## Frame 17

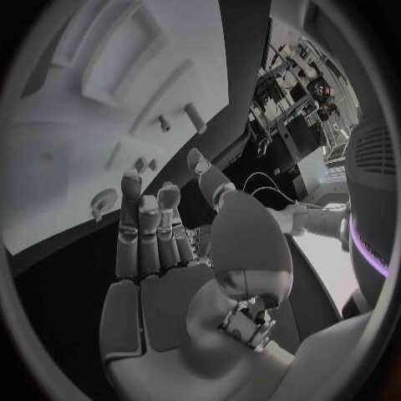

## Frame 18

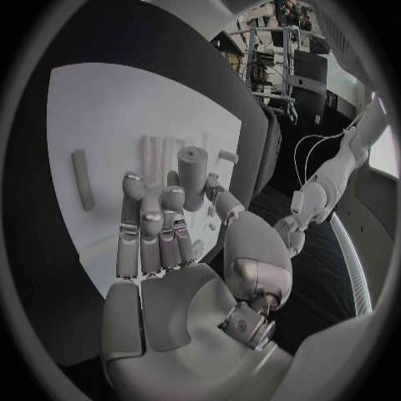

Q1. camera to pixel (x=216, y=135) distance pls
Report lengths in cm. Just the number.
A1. 22.1

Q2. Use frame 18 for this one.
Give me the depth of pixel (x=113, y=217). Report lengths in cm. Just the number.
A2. 12.1

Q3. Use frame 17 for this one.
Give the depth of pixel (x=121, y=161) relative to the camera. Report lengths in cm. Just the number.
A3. 16.0

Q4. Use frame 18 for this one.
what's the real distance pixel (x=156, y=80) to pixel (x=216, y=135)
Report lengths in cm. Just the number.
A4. 14.9

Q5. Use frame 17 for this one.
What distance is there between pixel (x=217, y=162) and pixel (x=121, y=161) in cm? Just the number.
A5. 87.4

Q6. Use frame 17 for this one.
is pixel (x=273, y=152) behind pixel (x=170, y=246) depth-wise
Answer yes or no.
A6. yes

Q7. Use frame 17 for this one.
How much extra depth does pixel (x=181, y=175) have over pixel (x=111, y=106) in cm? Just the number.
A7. 46.6

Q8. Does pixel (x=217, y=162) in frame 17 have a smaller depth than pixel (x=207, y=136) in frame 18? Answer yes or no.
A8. no

